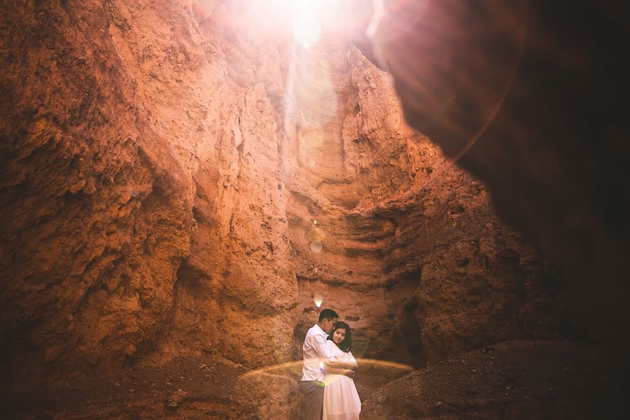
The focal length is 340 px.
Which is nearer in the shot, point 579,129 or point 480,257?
point 579,129

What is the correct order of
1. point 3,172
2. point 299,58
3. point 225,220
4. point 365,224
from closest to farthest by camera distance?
point 3,172 < point 225,220 < point 365,224 < point 299,58

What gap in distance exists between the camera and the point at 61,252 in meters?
4.30

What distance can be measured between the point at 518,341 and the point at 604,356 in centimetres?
180

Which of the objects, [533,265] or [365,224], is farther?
[365,224]

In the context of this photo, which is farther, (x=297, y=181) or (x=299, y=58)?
(x=299, y=58)

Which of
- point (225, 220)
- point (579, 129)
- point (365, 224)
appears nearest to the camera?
point (579, 129)

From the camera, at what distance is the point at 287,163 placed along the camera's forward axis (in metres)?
13.3

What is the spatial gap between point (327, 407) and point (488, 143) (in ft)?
15.7

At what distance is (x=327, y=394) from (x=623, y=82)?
560 centimetres

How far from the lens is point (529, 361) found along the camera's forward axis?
5.16 meters

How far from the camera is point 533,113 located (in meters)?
2.75

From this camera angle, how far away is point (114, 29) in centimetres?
757

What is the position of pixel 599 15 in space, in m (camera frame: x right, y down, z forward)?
(1.68, -1.15, 2.01)

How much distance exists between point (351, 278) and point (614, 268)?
944 cm

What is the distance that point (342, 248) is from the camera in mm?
12359

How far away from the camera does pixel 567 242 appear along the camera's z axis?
9.68 ft

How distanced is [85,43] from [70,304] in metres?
3.48

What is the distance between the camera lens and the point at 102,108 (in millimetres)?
4836

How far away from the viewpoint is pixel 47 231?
4.12 m

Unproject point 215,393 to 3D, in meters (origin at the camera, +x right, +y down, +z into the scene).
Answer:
(-1.69, 3.14, 5.81)

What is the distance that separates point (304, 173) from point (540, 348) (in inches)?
444

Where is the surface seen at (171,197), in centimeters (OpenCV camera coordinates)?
(-266, -24, 631)
